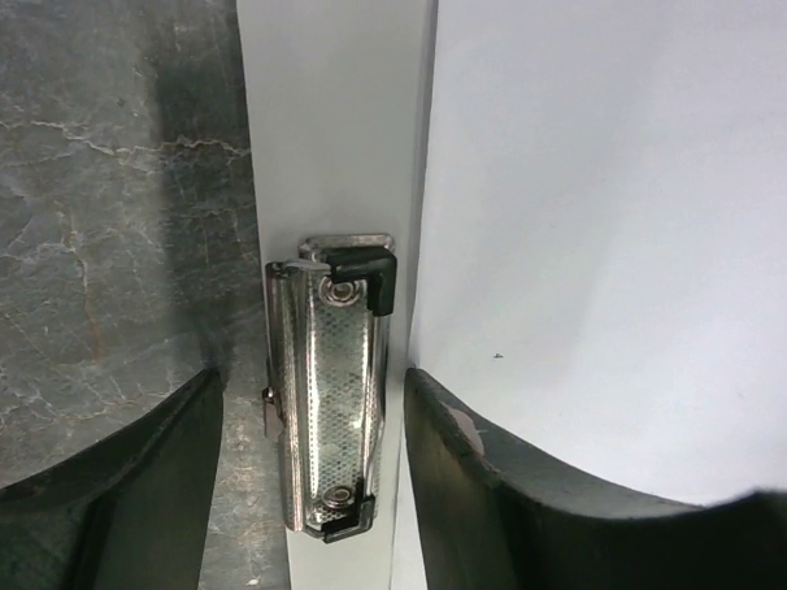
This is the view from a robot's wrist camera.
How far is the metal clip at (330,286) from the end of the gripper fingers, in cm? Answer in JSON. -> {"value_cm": 3.4}
